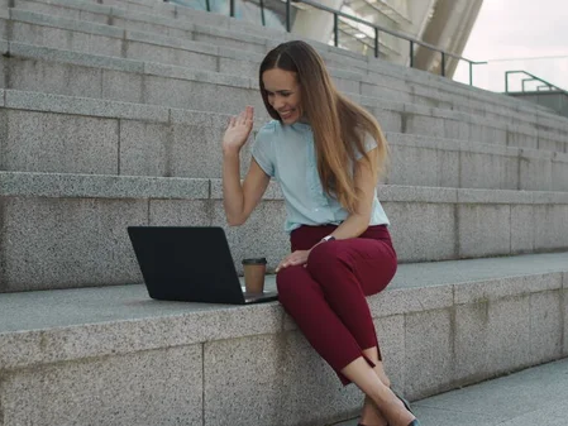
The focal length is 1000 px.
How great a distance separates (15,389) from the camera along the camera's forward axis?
9.53 feet

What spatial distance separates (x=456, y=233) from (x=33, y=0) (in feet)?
15.1

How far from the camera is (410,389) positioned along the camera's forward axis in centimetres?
464

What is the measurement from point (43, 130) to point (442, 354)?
7.58 feet

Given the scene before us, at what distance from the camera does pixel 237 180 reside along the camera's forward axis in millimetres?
4298

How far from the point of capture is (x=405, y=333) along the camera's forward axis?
4.57 meters

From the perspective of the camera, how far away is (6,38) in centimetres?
774

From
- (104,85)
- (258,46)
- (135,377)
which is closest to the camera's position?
(135,377)

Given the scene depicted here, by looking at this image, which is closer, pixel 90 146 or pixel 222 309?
pixel 222 309

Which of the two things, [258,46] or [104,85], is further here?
[258,46]

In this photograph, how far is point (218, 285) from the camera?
147 inches

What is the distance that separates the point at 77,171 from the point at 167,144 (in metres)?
0.67

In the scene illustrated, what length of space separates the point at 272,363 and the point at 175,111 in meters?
2.37

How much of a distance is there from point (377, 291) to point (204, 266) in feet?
2.82

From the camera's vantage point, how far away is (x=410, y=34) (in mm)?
37686

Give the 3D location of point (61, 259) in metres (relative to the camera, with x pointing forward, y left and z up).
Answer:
(4.57, 1.02, -0.21)

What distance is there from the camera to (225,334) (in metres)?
3.58

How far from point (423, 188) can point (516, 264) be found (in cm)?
84

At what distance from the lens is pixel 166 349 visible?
3.37m

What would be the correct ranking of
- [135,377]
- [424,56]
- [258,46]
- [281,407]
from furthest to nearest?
[424,56] > [258,46] > [281,407] > [135,377]

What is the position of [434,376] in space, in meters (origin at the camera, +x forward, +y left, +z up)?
(4.79, -0.72, -0.79)

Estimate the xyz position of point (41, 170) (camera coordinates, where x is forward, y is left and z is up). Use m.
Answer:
(5.11, 1.24, 0.22)

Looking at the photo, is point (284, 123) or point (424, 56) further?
point (424, 56)
